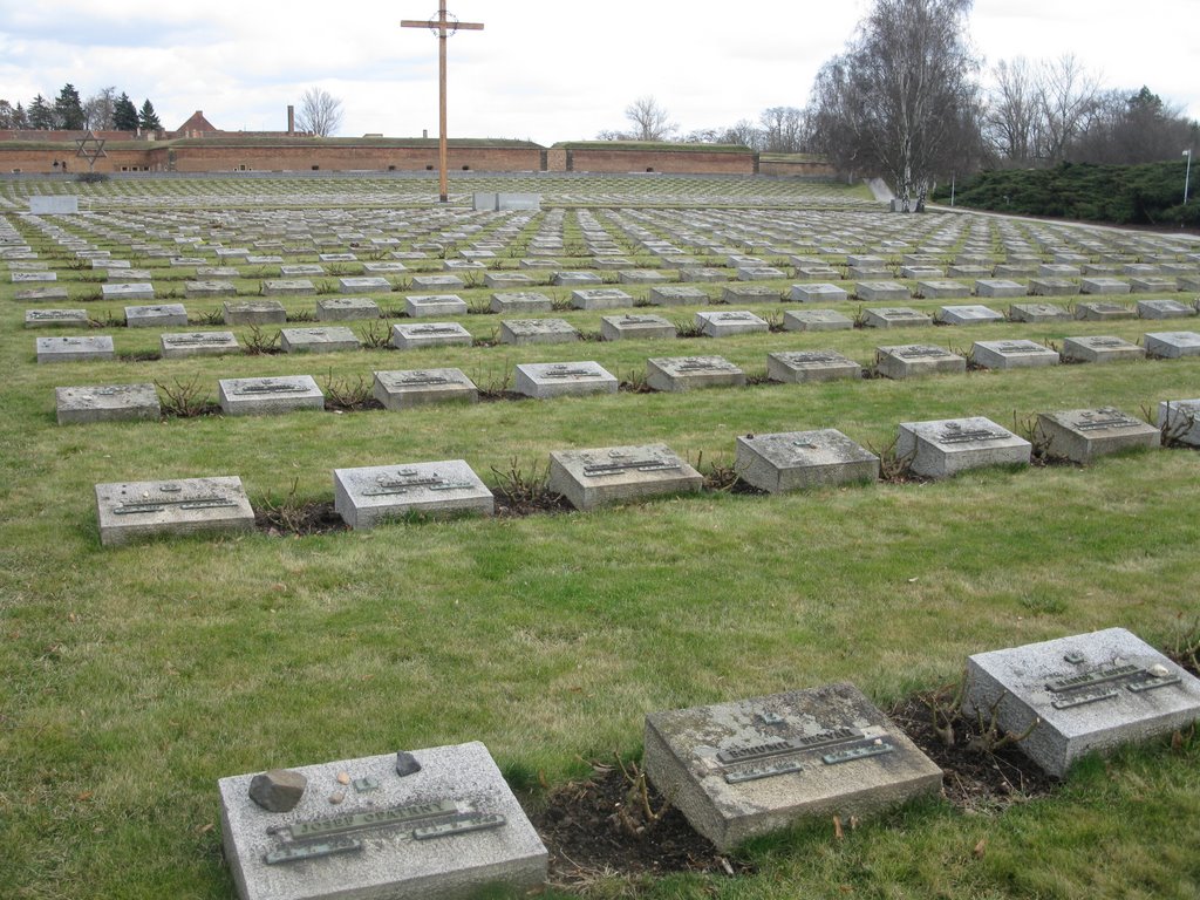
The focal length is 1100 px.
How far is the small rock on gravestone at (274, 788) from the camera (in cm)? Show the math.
Edges: (248, 789), (306, 789)
Physical size ≈ 14.8 cm
Size in pixels = 306 - 248 = 58 px
Distance from the camera = focal length × physical size / size in pixels = 1100 × 14.8 / 58 = 280.7 cm
